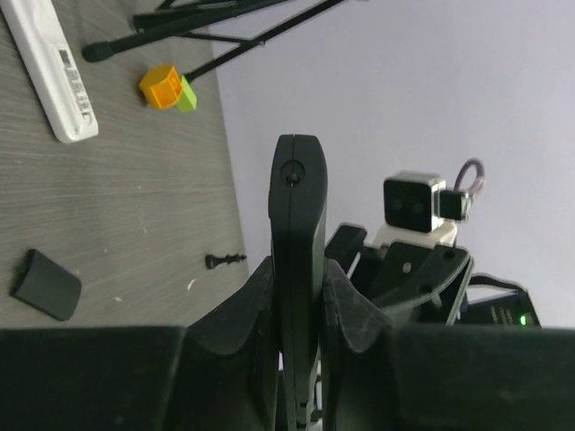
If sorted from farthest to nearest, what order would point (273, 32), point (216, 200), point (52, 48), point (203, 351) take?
point (216, 200), point (273, 32), point (52, 48), point (203, 351)

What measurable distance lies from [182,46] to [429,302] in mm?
612

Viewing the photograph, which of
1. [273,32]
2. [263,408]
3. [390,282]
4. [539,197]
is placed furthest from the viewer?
[539,197]

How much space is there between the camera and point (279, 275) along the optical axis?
94 millimetres

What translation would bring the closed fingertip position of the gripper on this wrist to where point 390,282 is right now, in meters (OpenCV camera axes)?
(0.067, 0.027, 0.114)

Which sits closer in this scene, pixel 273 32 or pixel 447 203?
pixel 447 203

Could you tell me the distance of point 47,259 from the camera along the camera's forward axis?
31.1cm

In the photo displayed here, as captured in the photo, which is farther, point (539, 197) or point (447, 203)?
point (539, 197)

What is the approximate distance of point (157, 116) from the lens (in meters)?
0.539

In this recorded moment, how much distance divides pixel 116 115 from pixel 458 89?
649 mm

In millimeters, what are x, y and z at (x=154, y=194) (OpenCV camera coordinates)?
(-169, -27, 500)

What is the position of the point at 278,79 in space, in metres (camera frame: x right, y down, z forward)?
(-0.017, -0.287, 0.821)

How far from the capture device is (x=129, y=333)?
0.035 metres

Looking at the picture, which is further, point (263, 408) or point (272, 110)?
point (272, 110)

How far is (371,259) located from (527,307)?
0.388ft

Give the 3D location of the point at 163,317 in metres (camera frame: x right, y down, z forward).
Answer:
(-0.150, 0.123, 0.475)

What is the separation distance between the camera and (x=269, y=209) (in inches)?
3.55

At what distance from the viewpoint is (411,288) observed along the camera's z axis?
8.81 inches

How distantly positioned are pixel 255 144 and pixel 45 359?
823 millimetres

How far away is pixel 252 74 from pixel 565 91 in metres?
0.635

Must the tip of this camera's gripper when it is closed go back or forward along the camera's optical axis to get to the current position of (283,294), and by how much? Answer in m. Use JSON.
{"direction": "back", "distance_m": 0.051}

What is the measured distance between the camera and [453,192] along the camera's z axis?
0.913ft

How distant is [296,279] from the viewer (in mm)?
95

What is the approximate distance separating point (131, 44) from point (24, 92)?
0.127 meters

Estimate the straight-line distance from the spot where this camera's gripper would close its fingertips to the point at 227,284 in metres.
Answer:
0.574

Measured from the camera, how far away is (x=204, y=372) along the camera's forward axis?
0.044 meters

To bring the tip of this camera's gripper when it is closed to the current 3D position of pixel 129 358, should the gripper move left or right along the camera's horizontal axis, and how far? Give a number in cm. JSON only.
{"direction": "left", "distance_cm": 1.7}
